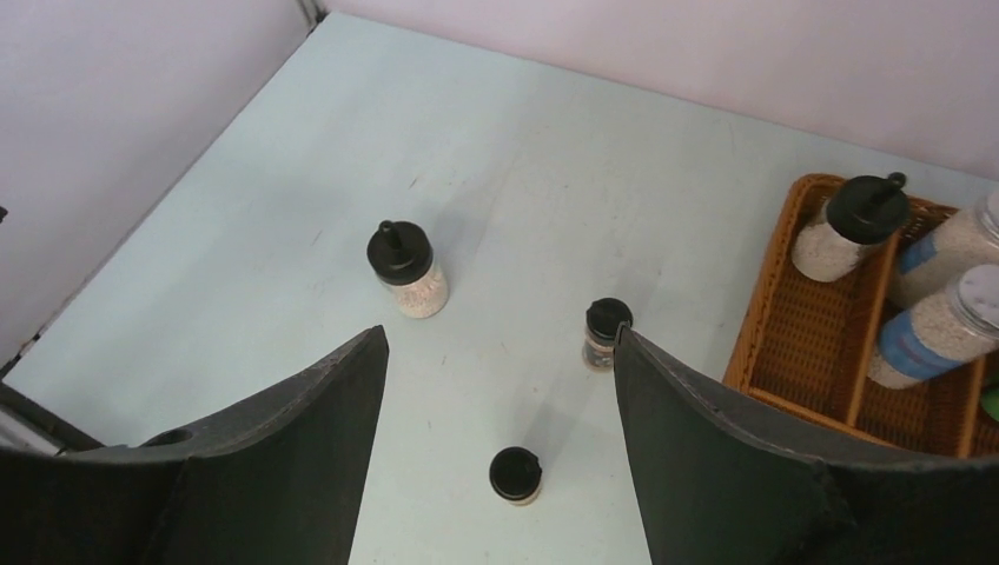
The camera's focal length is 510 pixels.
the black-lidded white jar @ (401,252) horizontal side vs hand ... left
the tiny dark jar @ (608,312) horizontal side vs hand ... right
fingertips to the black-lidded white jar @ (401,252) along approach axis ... 9.8 in
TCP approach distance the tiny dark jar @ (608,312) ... 7.1 in
